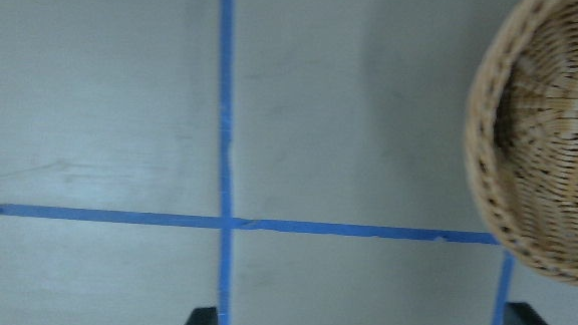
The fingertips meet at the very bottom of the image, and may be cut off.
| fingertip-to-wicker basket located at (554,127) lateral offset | right 162 mm |
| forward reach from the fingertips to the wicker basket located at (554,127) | 200 mm |
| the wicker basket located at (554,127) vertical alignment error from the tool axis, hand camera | up 51 mm |
